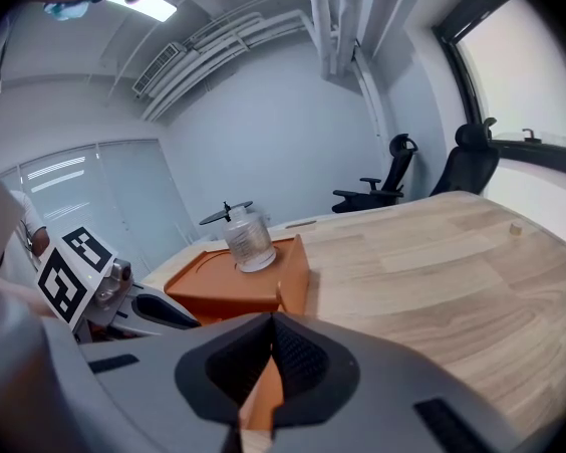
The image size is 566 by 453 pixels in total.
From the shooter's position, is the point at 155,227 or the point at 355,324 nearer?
the point at 355,324

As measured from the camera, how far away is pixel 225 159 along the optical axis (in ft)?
6.655

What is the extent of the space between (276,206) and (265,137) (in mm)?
953

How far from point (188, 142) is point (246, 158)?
3.537 ft

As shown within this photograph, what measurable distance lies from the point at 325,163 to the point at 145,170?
8.406 feet

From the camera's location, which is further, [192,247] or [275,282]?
[192,247]

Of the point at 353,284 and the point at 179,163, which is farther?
the point at 179,163

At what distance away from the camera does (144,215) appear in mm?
1629

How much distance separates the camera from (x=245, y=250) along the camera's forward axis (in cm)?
20.9

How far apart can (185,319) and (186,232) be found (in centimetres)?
258.7

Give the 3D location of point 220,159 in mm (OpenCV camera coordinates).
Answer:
(-907, -1004, 2038)

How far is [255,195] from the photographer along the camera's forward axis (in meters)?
2.155

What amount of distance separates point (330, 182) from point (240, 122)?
1.459 m

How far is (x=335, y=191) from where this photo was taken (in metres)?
1.361

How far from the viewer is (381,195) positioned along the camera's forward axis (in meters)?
1.011

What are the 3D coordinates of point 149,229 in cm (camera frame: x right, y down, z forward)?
(-186.9, 1.4, 167.6)

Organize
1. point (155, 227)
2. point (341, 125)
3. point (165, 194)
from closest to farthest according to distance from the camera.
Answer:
point (341, 125)
point (155, 227)
point (165, 194)

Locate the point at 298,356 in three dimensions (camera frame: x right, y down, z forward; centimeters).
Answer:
(1.1, 7.9, 7.5)

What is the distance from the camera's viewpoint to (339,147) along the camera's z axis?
1719mm

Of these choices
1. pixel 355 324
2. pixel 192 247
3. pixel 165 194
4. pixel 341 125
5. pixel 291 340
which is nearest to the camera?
pixel 291 340

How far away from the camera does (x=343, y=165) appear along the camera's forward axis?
1.785 meters

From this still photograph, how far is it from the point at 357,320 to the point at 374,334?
2.8 cm

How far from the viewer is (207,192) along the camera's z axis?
7.365ft
